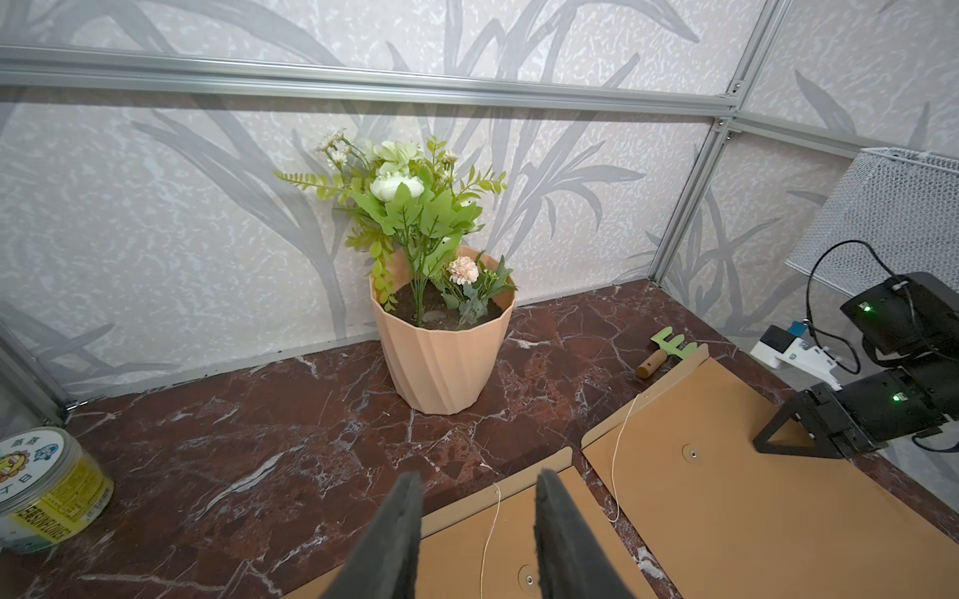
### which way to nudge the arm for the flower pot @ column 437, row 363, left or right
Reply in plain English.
Left, no doubt.

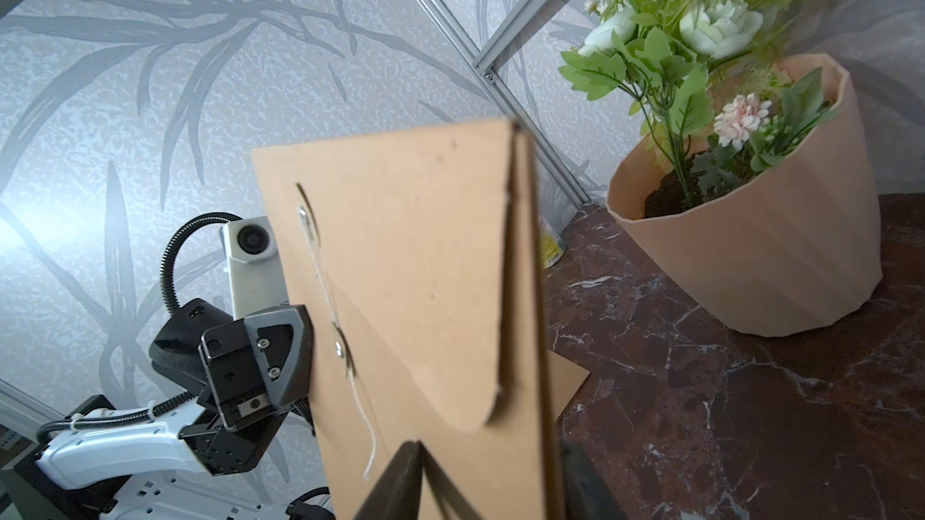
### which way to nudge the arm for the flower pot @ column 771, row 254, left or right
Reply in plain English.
Right, no doubt.

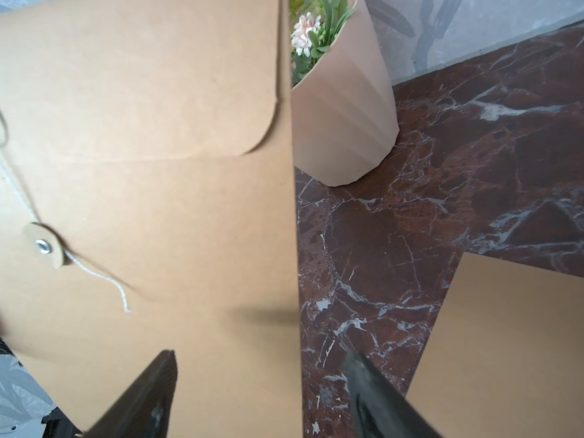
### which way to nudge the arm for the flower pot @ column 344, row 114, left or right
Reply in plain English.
Right, no doubt.

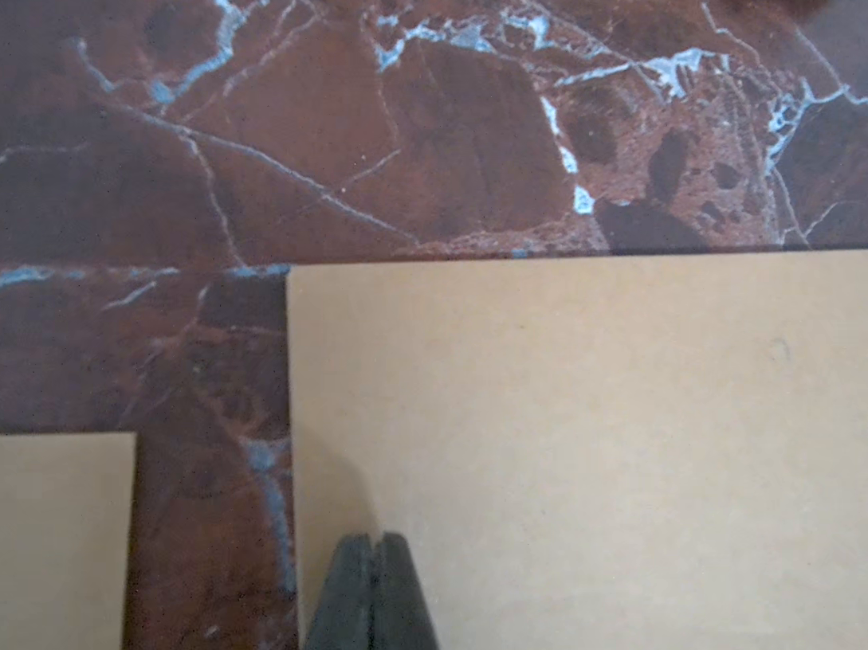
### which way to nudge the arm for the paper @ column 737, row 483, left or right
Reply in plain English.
Right, no doubt.

